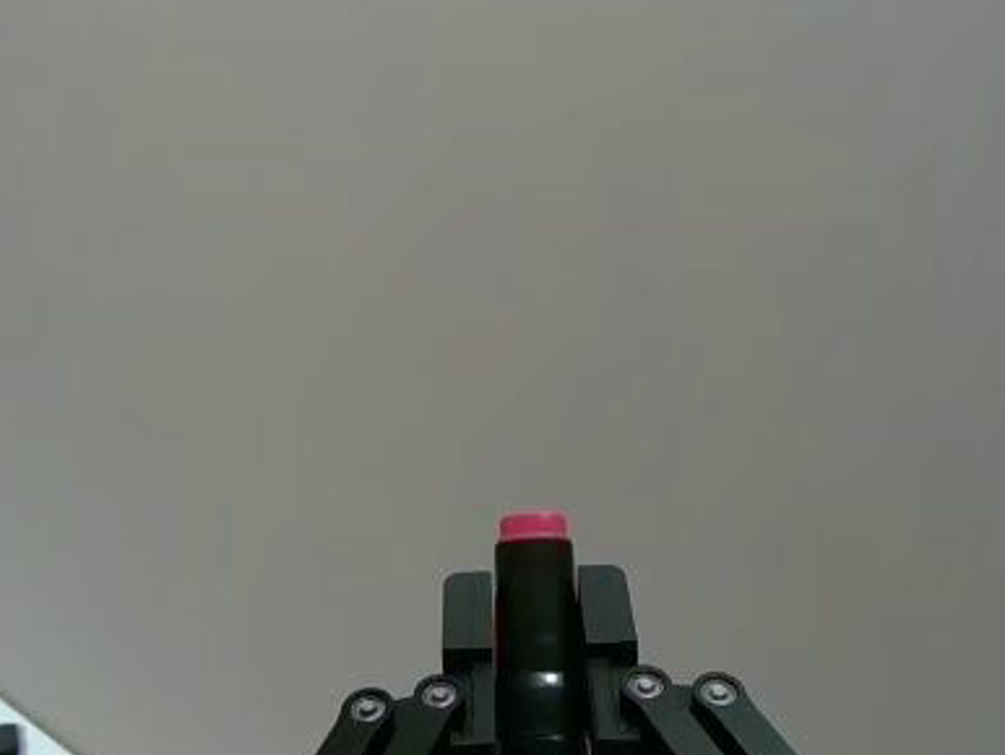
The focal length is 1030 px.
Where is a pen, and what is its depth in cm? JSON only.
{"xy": [535, 587], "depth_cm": 15.0}
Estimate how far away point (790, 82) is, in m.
0.280
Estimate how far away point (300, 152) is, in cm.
38.2
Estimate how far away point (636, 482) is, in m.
0.325
